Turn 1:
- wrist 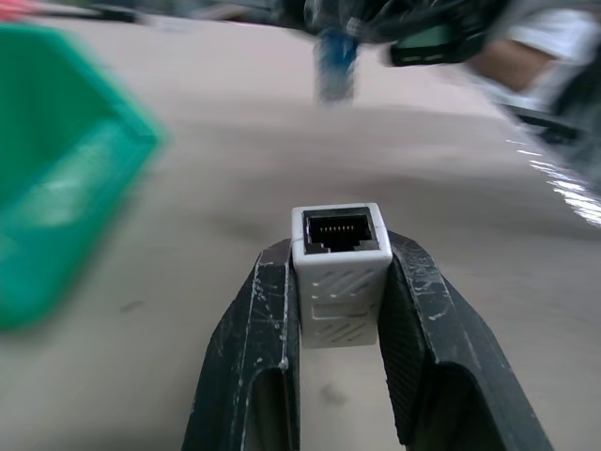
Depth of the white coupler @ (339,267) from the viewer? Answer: That's 0.08 metres.
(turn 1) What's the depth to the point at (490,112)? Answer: Approximately 0.32 metres.
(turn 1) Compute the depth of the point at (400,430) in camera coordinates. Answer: The depth is 0.07 metres.
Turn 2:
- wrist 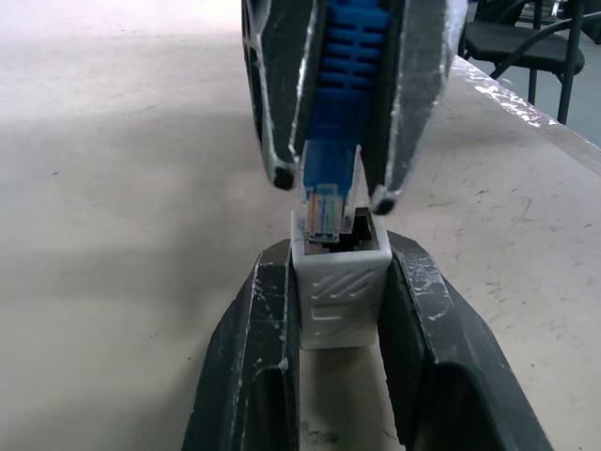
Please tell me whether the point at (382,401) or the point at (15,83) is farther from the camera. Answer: It's the point at (15,83).
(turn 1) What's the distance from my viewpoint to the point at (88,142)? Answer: About 0.14 metres.
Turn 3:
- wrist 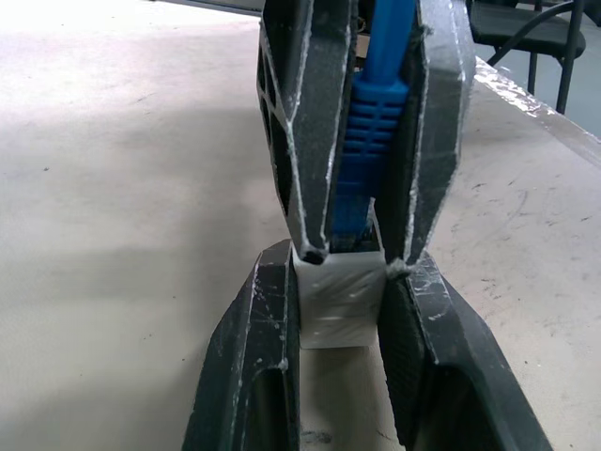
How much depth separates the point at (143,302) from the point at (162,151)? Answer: 0.05 metres more distance.
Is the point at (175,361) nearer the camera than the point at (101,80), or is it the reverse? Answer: The point at (175,361) is closer.
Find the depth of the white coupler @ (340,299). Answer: Close to 0.08 metres.
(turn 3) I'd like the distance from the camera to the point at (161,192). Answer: I'd estimate 0.13 metres.
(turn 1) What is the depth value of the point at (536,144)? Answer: I'd say 0.28 metres.
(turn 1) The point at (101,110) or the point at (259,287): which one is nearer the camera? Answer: The point at (259,287) is nearer.
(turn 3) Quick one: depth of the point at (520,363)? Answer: About 0.09 metres from the camera.
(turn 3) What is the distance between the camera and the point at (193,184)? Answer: Looks like 0.13 metres.
